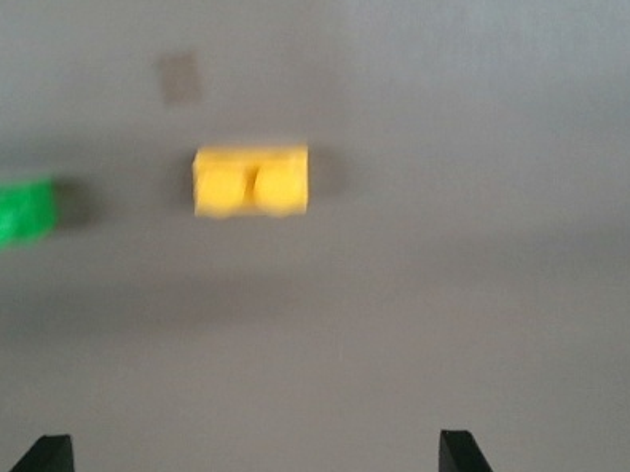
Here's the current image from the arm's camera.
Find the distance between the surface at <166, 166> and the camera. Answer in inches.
14.6 in
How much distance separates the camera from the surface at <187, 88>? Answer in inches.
14.1 in
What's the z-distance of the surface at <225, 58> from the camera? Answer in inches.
14.0 in
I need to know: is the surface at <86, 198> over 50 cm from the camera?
no
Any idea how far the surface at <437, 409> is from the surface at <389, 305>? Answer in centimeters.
8.3 cm
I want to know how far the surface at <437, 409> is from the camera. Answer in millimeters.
422 mm
